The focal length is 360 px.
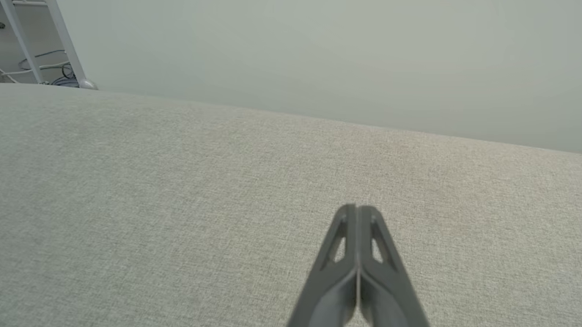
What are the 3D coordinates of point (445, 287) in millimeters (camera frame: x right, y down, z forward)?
(110, 89, 241)

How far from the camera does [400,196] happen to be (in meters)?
0.323

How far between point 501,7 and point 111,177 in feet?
1.822

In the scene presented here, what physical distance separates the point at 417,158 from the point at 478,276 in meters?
0.164

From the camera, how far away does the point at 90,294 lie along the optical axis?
255mm

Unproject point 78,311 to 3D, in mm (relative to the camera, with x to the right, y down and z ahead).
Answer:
(-137, 96, 246)

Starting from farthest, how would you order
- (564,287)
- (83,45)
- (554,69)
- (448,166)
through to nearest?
(83,45), (554,69), (448,166), (564,287)

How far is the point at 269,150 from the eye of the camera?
391mm

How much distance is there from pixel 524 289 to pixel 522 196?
11.8cm

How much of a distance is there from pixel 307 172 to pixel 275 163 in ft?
0.118

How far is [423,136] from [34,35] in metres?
2.157

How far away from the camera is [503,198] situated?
320 millimetres

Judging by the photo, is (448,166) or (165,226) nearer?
(165,226)

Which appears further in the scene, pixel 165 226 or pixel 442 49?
pixel 442 49

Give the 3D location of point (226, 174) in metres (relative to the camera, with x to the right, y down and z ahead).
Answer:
(-0.060, 0.011, 0.356)

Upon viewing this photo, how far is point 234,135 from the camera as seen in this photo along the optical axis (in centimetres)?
42.2

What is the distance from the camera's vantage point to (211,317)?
235 millimetres

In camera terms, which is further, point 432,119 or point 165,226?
point 432,119

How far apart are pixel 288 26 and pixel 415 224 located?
1.503ft

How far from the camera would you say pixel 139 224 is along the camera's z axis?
0.994 ft

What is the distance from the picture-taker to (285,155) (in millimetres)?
384

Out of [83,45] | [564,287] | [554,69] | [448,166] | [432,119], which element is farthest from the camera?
[83,45]

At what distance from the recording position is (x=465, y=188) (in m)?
0.335
